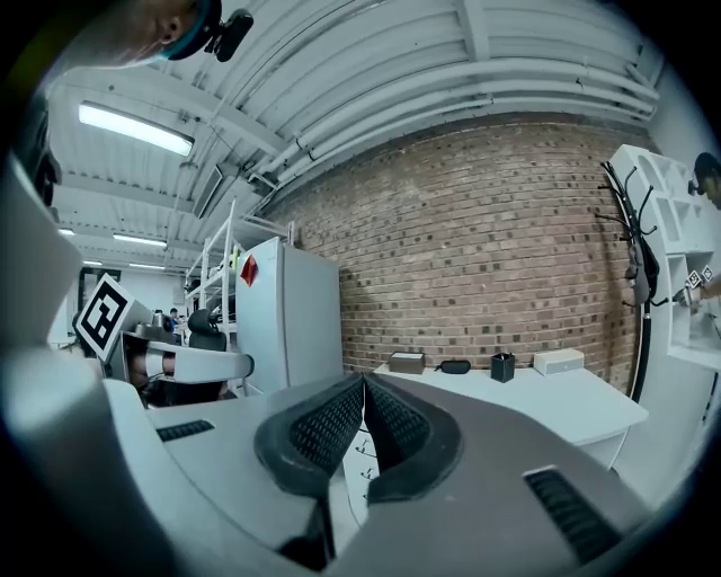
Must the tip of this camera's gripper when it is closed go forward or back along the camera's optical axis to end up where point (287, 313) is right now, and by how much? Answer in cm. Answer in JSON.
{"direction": "forward", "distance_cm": 71.8}

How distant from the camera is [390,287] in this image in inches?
44.60

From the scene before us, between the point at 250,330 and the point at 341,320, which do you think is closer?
the point at 250,330

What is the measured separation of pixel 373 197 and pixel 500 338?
1.294m

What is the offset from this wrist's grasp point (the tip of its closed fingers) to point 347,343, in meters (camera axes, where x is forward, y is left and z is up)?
(1.165, 0.116, -0.363)

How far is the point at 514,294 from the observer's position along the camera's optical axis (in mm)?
772

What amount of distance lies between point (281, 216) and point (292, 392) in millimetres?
2164

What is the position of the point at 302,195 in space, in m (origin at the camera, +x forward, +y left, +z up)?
(1.653, 0.662, 1.016)

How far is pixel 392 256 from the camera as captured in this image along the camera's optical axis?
3.734 ft

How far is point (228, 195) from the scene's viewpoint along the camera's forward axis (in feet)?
5.211

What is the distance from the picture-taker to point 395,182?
1.151 meters

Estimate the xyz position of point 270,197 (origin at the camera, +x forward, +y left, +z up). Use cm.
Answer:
(175.2, 111.0, 109.6)

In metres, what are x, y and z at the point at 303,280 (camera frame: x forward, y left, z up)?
(0.940, 0.342, 0.052)

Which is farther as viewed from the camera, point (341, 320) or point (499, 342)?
point (341, 320)

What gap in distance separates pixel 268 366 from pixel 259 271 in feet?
1.697

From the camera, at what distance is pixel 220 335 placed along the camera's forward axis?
0.892 m

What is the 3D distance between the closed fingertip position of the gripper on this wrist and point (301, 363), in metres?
0.898

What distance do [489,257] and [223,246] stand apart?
7.381 feet

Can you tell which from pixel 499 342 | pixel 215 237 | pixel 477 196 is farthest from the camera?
pixel 215 237

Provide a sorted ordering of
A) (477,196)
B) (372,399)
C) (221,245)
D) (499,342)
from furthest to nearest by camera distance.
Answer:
(221,245)
(477,196)
(499,342)
(372,399)

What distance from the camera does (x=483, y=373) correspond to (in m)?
0.756

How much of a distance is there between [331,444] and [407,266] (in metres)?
1.084

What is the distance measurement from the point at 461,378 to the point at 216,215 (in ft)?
10.607

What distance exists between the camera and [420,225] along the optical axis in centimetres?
105.3

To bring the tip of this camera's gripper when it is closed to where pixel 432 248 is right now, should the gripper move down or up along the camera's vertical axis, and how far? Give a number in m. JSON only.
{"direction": "up", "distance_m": 0.309}

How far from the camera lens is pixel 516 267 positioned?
2.530ft

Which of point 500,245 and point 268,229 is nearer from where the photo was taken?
point 500,245
